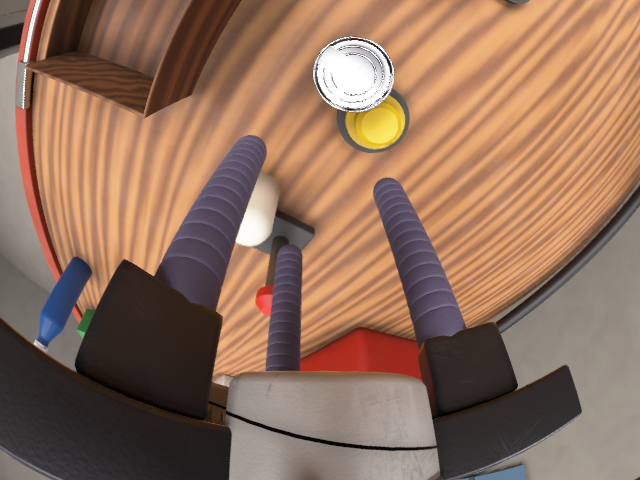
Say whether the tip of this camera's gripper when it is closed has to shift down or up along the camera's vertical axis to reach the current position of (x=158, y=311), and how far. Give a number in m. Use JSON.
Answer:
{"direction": "down", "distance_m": 0.038}

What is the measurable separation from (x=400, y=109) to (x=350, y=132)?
0.164 feet

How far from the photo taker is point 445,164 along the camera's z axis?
238 millimetres

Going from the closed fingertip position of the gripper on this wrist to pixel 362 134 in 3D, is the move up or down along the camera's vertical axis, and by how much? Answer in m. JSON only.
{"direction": "up", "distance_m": 0.063}

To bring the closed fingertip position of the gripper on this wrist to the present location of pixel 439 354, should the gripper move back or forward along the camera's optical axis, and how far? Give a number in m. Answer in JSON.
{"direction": "back", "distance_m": 0.082}

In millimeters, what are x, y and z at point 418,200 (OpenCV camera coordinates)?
(118, -47, 272)

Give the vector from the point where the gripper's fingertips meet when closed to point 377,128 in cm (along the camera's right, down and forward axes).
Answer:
(5.4, -6.8, 4.6)

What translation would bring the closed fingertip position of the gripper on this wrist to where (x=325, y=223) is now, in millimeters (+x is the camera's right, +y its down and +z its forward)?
(12, 5, 155)

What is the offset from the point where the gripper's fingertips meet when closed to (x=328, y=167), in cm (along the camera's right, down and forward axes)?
(1.5, -5.0, 10.5)

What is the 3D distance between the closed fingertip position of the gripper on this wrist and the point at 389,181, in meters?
0.046

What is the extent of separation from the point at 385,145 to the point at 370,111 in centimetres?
4.3

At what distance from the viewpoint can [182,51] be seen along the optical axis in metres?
0.112

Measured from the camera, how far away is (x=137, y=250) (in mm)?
319

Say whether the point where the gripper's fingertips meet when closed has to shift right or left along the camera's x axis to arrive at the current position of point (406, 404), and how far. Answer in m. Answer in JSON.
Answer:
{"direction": "right", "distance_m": 0.023}

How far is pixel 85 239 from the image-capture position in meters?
0.299

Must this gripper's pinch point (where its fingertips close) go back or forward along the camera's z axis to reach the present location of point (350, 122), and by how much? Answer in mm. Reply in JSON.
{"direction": "forward", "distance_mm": 56}

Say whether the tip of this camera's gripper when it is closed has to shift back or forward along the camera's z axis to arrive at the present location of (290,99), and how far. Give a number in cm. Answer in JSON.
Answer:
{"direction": "forward", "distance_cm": 5.5}

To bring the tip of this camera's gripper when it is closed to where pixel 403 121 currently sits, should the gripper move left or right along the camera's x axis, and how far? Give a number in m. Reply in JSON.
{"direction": "right", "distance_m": 0.081}

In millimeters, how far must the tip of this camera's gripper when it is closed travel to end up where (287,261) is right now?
41
